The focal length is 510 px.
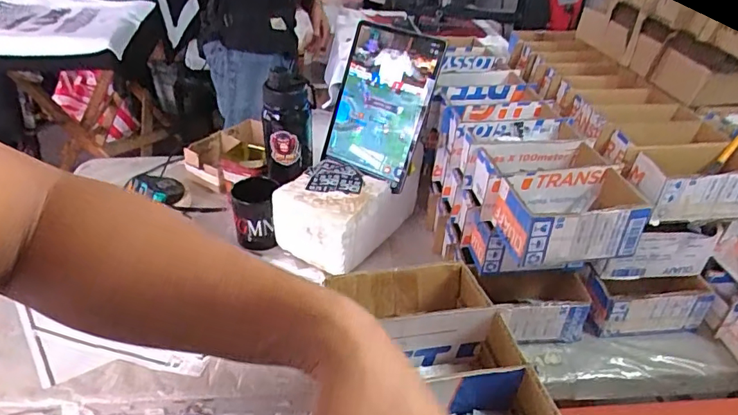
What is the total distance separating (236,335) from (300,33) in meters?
1.532

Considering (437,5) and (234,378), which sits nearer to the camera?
(234,378)

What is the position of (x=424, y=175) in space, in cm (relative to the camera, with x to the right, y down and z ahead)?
(10.2, -5.9, 93.3)

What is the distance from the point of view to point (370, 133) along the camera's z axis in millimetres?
881

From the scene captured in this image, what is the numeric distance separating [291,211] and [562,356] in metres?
0.441

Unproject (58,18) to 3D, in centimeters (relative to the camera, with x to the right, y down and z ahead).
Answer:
(-105.4, -64.0, 176.0)

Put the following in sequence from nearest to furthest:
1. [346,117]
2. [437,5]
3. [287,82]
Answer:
1. [287,82]
2. [346,117]
3. [437,5]

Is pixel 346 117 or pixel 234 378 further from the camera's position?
pixel 346 117

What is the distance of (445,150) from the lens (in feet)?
2.748

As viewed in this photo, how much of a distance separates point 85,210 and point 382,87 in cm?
60.0

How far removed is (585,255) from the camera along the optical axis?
0.601 metres

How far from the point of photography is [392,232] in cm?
90.9

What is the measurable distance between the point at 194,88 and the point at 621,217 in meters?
2.160

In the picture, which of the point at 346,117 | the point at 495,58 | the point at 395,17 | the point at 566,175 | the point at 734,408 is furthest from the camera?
the point at 395,17

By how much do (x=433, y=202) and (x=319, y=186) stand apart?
0.645ft

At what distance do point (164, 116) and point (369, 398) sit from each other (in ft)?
8.425

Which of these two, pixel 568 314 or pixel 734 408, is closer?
pixel 734 408

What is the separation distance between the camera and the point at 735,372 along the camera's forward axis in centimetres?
67.9

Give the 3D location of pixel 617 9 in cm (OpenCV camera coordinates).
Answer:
(49.0, -39.0, 100.5)

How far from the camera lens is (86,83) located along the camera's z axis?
99.90 inches

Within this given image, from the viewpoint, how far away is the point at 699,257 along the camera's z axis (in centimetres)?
70.9

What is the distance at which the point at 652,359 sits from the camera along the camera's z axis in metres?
0.691

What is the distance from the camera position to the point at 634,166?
70.2cm
